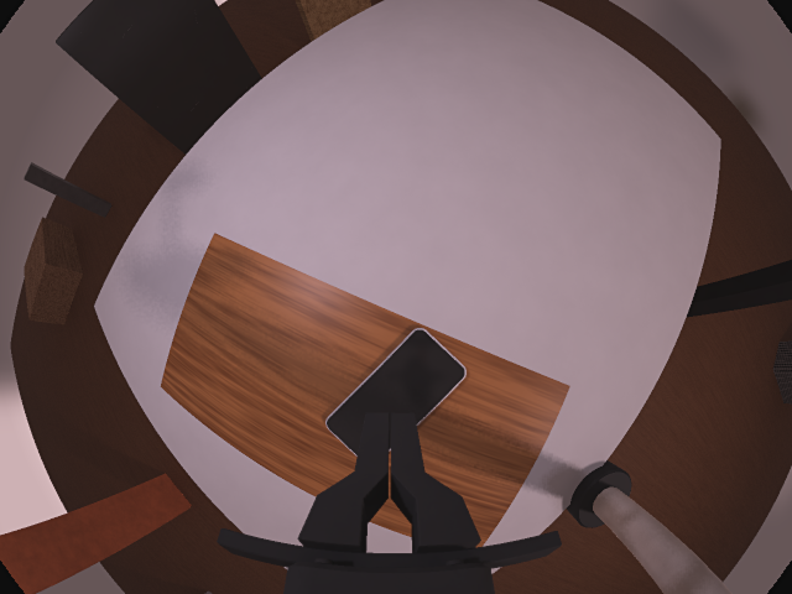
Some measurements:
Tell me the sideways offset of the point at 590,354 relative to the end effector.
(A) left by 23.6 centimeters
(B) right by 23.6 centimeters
B
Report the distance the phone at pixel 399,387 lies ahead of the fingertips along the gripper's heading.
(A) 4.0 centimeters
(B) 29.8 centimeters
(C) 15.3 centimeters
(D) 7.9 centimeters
C
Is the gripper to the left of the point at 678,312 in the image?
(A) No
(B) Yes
B
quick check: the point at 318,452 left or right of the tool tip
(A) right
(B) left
B
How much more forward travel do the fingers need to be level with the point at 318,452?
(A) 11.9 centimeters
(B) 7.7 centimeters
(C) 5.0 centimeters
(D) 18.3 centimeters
A
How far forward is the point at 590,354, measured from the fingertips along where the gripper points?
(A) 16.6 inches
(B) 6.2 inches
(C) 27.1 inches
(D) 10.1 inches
B
